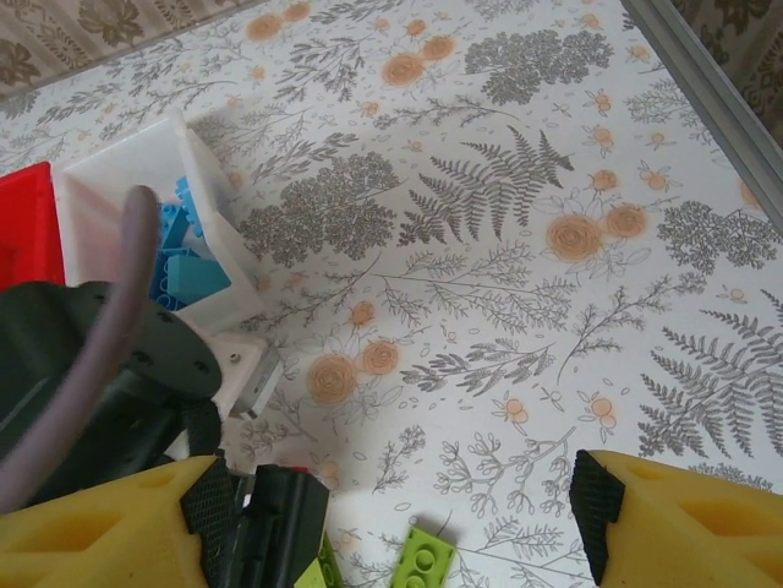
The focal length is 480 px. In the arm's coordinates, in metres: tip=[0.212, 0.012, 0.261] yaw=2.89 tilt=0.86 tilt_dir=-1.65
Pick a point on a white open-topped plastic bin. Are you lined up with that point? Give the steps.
White open-topped plastic bin: pixel (162, 152)
Spot straight below the gripper: (473, 489)
Gap right in the picture: about -0.242 m
Gap up in the picture: about 0.275 m
Picture right, in the arm's axes = (cos(yaw), sin(yaw)) = (cos(2.89), sin(2.89)) = (-0.969, 0.249)
Picture up, in the arm's axes = (-sin(yaw), cos(yaw)) = (-0.249, -0.969)
Move = gap right * picture right + gap up * picture up = -0.242 * (-0.969, 0.249) + 0.275 * (-0.249, -0.969) = (0.166, -0.327) m
Target = tip + move = (0.212, 0.012) + (0.166, -0.327) = (0.378, -0.315) m
Length of the move = sqrt(0.166^2 + (-0.327)^2) = 0.367 m
Lined up (within 0.02 m)? 0.367 >= 0.02, so no
